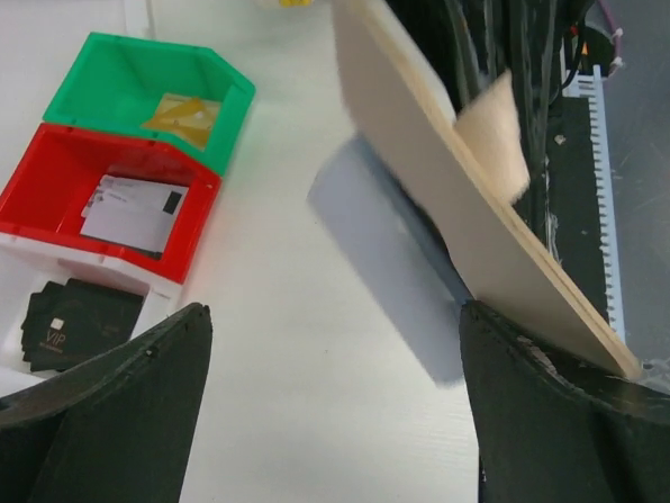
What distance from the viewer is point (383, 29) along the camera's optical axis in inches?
3.87

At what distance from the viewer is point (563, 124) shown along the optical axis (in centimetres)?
53.3

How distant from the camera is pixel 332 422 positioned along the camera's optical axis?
435mm

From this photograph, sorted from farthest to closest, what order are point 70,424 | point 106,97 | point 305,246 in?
point 106,97 → point 305,246 → point 70,424

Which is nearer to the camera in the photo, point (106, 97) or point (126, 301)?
point (126, 301)

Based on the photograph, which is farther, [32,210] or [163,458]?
[32,210]

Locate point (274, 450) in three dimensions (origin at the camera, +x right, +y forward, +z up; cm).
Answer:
(-5.3, 42.9, -17.6)

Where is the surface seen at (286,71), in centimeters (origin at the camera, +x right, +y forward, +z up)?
(-5.9, 59.1, 21.8)

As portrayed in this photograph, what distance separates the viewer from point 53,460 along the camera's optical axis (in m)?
0.066

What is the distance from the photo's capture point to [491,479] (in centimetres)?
11.5

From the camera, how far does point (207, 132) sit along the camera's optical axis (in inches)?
21.86

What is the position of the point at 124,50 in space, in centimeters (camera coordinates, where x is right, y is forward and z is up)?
(-23.1, 53.4, 22.1)

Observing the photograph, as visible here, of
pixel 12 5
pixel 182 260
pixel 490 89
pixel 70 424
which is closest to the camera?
pixel 70 424

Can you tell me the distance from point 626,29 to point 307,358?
54.5 cm

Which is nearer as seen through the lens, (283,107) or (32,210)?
(32,210)

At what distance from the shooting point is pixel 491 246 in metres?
0.104

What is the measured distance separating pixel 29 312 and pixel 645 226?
2.039 ft

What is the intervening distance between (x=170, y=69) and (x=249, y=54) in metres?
0.106

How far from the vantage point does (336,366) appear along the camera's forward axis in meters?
0.453

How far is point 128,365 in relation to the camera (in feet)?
0.312

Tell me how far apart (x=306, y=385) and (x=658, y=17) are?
60.5 centimetres

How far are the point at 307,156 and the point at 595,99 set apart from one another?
1.093 feet

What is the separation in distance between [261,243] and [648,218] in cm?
39.6
